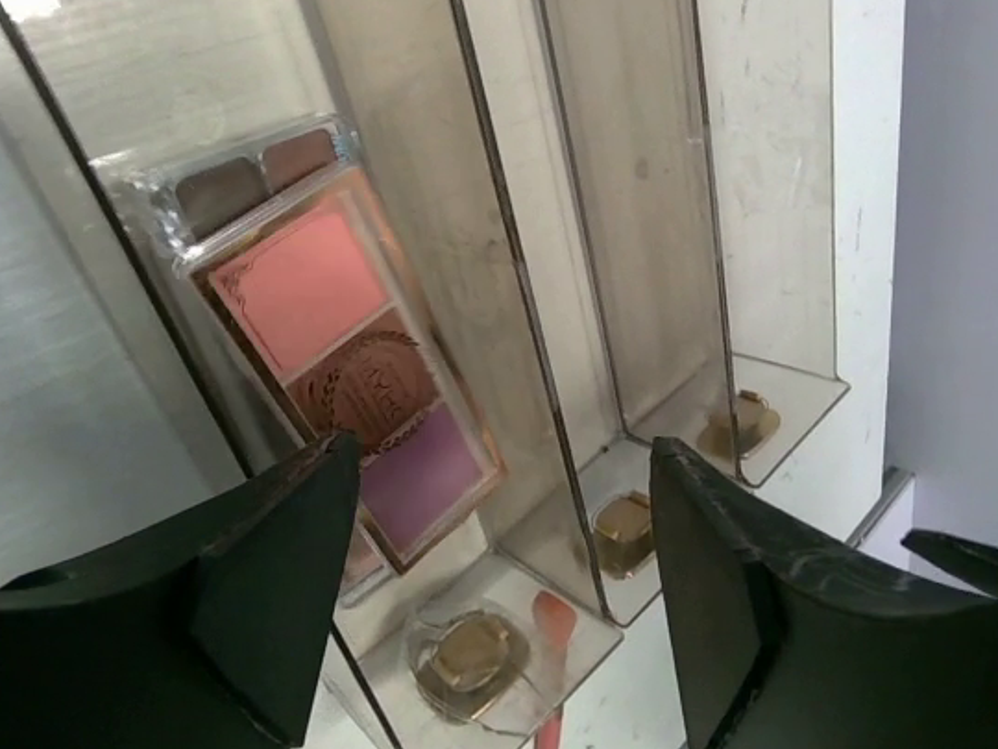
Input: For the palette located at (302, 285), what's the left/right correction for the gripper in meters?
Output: 0.045 m left
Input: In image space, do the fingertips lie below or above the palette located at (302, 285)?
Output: below
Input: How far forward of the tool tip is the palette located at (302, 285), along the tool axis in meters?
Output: 0.033 m
